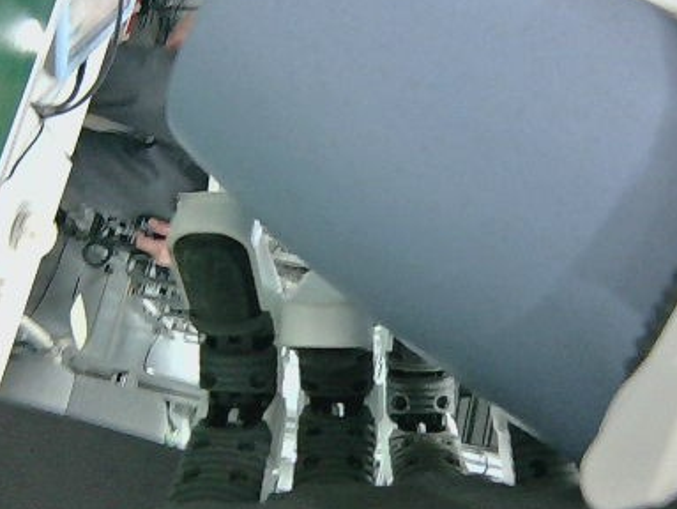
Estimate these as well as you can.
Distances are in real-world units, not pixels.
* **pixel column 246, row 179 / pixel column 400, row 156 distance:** 0.025 m
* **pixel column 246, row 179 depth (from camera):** 0.118 m
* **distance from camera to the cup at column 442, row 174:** 0.102 m
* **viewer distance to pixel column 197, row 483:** 0.165 m
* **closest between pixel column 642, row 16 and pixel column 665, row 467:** pixel column 665, row 467
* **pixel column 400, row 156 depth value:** 0.103 m
